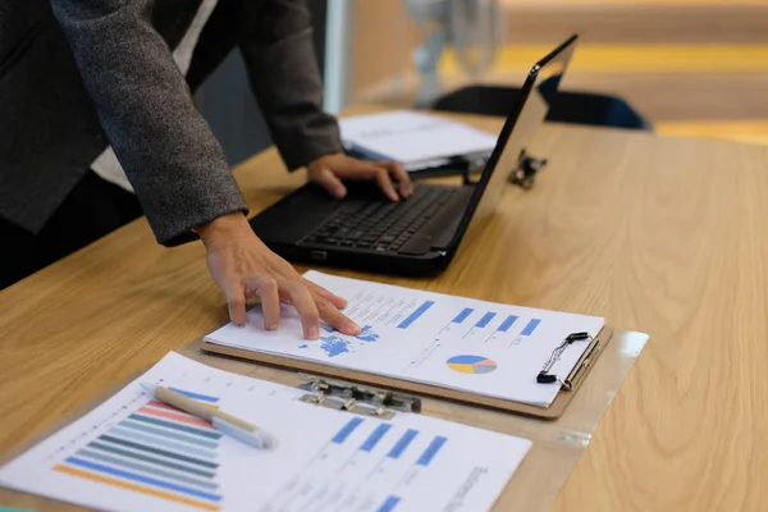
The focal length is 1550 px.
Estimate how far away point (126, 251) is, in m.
1.50
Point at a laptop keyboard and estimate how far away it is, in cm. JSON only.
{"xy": [380, 222], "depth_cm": 154.3}
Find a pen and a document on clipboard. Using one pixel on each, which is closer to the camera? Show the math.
Pen: at (213, 416), depth ≈ 111.1 cm
Document on clipboard: at (434, 341), depth ≈ 125.8 cm
Comparison: 111.1 < 125.8
Closer to the camera: pen
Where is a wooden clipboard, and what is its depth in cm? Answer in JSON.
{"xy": [430, 391], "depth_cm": 117.2}
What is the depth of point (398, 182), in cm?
167.1
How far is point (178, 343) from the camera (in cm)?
127.2
